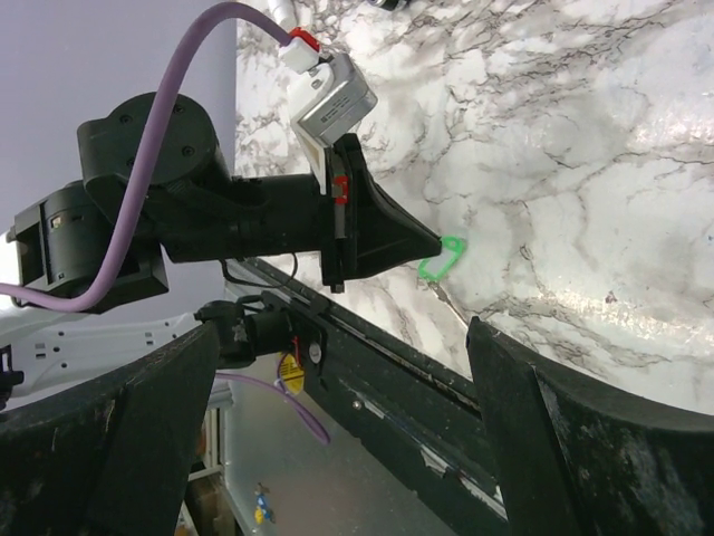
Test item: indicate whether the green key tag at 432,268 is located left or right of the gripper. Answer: Pretty sure it's right.
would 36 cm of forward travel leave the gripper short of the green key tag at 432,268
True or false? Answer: false
